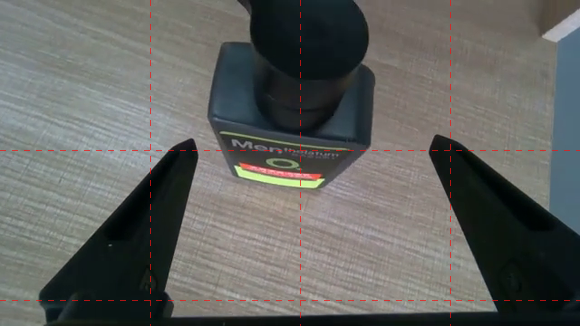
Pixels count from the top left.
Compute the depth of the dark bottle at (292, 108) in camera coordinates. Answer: About 0.092 metres
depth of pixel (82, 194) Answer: About 0.192 metres
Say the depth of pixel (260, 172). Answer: About 0.164 metres
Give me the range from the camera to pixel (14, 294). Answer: About 0.176 metres
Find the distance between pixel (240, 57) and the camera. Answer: About 0.109 metres
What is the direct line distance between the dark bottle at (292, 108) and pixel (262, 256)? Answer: About 0.128 metres
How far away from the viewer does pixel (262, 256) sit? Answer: About 0.192 metres
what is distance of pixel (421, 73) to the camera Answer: About 0.234 metres
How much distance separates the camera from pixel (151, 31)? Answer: About 0.221 metres
